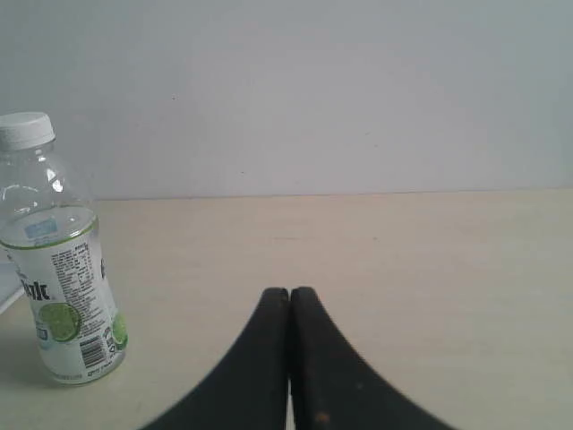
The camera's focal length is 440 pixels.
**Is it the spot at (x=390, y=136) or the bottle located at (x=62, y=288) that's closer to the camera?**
The bottle located at (x=62, y=288) sits closer.

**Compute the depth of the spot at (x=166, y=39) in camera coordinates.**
Close to 0.613 metres.

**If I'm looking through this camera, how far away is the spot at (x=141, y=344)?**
I'd say 0.418 metres.

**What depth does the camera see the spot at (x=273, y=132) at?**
0.668 metres.

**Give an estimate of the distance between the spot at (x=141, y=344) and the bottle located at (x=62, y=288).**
Just about 0.122 metres.

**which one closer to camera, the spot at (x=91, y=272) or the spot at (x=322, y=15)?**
The spot at (x=91, y=272) sits closer.

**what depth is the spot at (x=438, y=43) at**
0.598 metres, roughly.

